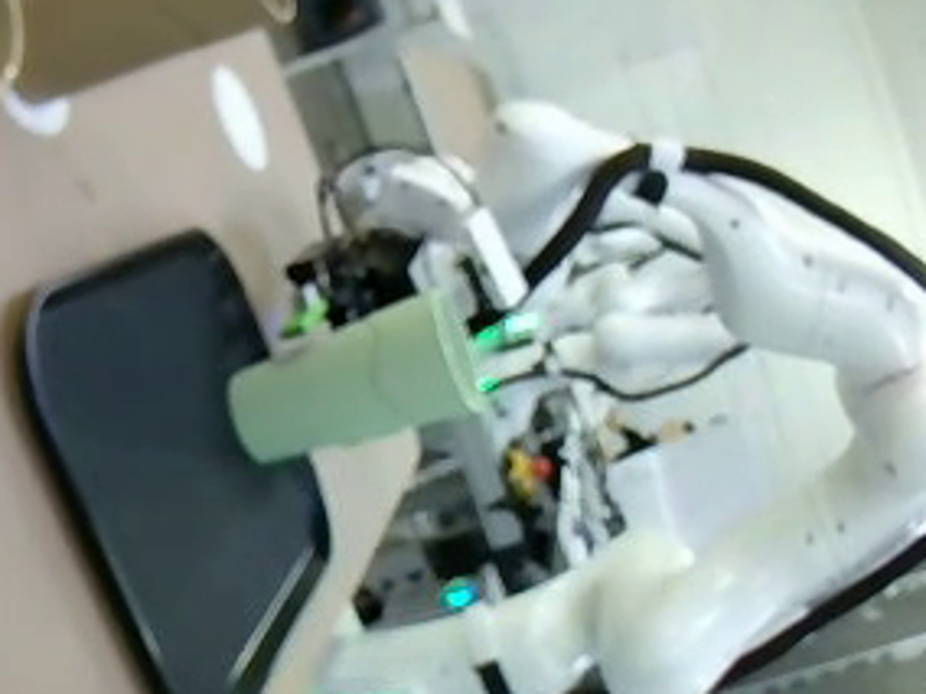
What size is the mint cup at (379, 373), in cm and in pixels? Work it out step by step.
Physical span ≈ 16.6 cm
Edges: (234, 415), (469, 348)
Span in the image = √((469 - 234)² + (415 - 348)²) = 244 px
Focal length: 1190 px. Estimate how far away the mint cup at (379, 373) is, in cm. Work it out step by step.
Depth = focal length × physical span / span in the image = 1190 × 16.6 / 244 = 81.0 cm
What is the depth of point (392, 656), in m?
1.19
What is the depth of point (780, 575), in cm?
100.9
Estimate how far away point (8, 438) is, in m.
0.55
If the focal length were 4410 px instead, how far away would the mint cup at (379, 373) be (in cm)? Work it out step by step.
Depth = focal length × physical span / span in the image = 4410 × 16.6 / 244 = 300.0 cm
